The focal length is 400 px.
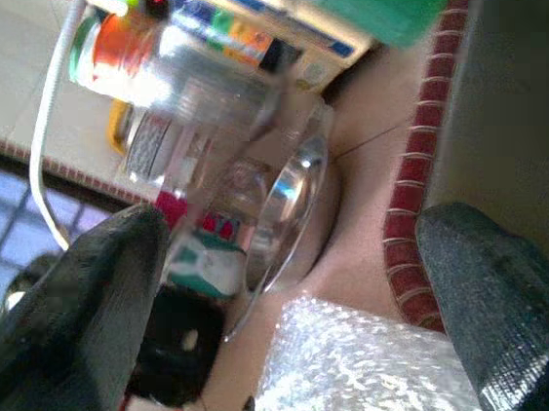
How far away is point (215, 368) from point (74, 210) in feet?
2.074

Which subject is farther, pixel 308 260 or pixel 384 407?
pixel 308 260

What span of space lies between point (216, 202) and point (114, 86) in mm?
176

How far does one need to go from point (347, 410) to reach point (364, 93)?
28.3 centimetres

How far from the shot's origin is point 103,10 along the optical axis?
427mm

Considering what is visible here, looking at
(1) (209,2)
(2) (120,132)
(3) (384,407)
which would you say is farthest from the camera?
(2) (120,132)

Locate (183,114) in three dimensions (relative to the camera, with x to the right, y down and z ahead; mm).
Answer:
(-103, -103, 437)

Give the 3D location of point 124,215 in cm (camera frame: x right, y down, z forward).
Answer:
(-3.3, 0.2, 8.4)

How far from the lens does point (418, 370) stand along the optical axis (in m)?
0.138

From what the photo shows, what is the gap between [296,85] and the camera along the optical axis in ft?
1.400

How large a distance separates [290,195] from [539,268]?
1.176ft

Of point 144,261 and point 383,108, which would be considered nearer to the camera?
point 144,261

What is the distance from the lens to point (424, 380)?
13.3 centimetres

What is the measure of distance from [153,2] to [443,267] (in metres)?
0.398

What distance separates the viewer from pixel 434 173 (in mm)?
241

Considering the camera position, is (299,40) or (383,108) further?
(299,40)

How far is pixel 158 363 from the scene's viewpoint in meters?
0.486

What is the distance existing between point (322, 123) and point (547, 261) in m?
0.368

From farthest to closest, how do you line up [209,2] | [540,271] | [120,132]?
[120,132] → [209,2] → [540,271]

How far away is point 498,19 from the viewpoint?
275mm

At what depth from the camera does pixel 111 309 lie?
0.065 m

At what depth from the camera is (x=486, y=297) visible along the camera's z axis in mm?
71

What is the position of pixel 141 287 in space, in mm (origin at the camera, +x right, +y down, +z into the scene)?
(-28, 17, 81)
